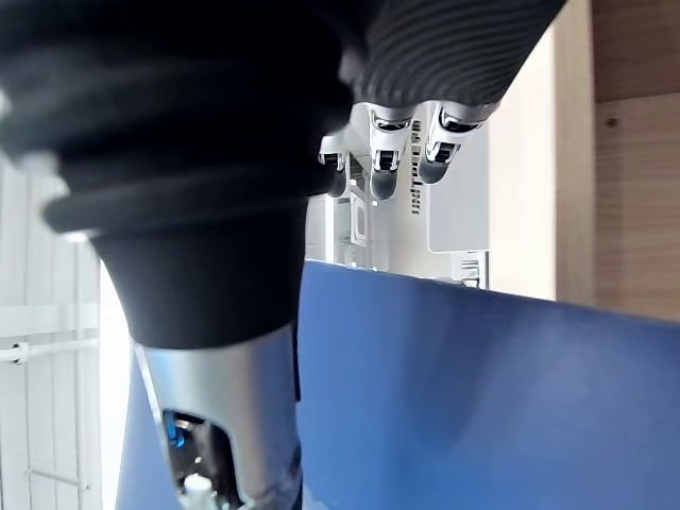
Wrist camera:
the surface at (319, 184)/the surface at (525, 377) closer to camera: The surface at (319, 184)
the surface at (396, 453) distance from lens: 0.13 m
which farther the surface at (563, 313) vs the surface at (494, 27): The surface at (563, 313)
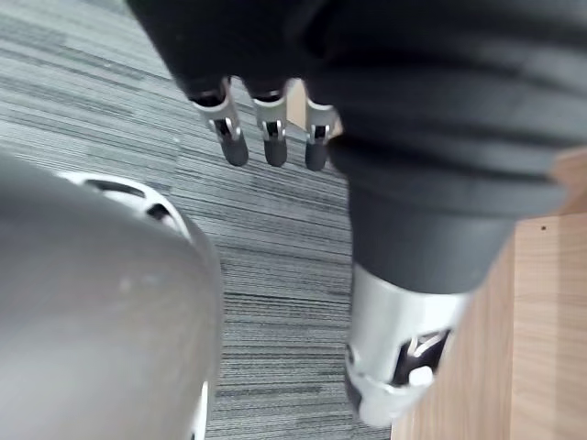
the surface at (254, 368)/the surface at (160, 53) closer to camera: The surface at (160, 53)
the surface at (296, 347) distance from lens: 0.61 m
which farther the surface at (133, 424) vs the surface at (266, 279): The surface at (266, 279)
